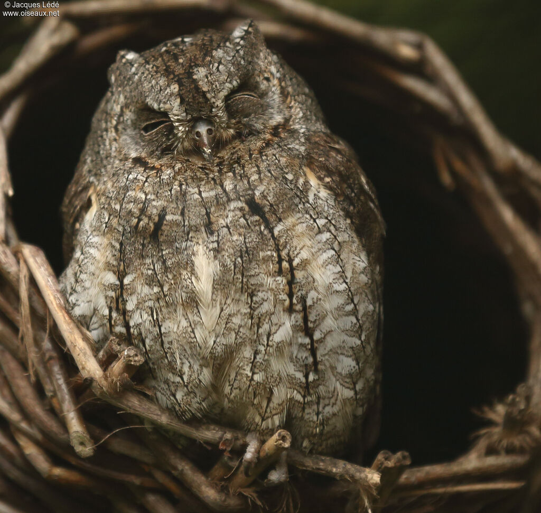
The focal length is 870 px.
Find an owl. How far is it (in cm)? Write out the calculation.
Position in the image: (229, 242)
Endpoints: (151, 50), (320, 453)
Apparent size = sqrt((320 - 151)^2 + (453 - 50)^2) = 437 px
True size: about 17.1 cm
Depth = focal length * true size / apparent size = 870 * 17.1 / 437 = 34.0 cm
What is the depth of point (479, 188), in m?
0.443
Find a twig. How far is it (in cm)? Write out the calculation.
Position in the image: (61, 313)
Endpoints: (26, 244), (101, 385)
Apparent size = sqrt((101 - 26)^2 + (385 - 244)^2) = 160 px
True size: about 6.1 cm
Depth = focal length * true size / apparent size = 870 * 6.1 / 160 = 33.2 cm
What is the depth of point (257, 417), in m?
0.344
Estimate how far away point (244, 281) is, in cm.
33.1
